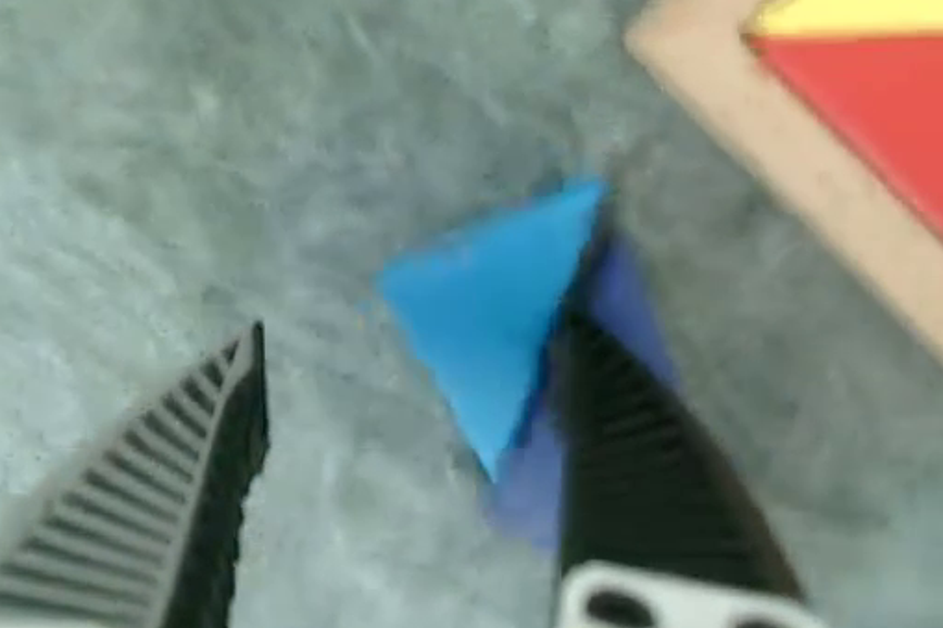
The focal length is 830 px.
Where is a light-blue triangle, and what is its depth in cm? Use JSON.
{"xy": [475, 301], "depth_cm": 12.1}
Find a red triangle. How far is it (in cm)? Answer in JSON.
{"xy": [879, 87], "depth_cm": 10.9}
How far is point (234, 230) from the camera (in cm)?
13.2
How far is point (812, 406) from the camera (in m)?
0.129
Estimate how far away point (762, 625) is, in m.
0.074
